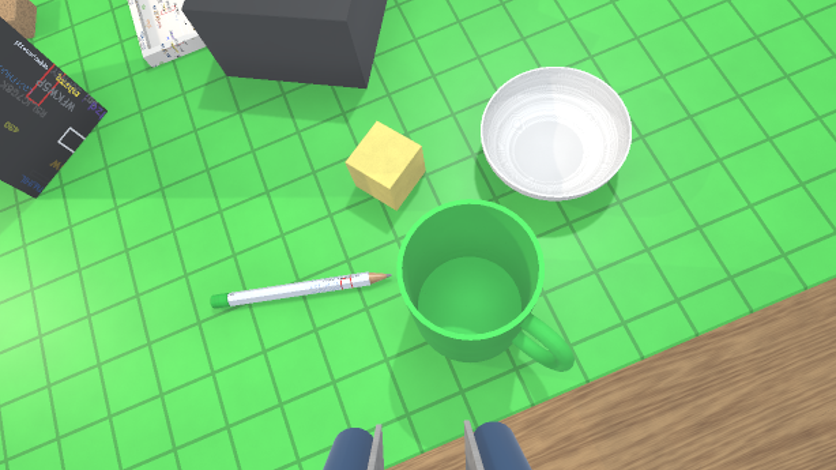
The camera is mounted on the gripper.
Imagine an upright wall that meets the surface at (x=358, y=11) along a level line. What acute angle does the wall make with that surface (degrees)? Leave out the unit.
0
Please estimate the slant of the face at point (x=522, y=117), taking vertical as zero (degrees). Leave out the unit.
57
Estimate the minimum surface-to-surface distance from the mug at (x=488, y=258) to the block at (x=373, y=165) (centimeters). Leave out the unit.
5.4
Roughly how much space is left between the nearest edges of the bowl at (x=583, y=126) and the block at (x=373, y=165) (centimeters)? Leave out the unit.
4.3
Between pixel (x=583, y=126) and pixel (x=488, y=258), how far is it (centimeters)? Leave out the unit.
13.0
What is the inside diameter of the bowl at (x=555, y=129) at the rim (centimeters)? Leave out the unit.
10.3
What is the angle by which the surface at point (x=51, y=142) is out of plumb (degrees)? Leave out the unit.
0
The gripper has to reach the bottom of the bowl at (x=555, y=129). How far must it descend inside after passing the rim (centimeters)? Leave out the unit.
3.1
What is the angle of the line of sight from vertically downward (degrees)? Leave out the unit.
21
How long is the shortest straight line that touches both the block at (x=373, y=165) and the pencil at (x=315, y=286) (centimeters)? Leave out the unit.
5.2
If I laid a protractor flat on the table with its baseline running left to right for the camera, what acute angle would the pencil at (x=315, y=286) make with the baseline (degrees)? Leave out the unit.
7
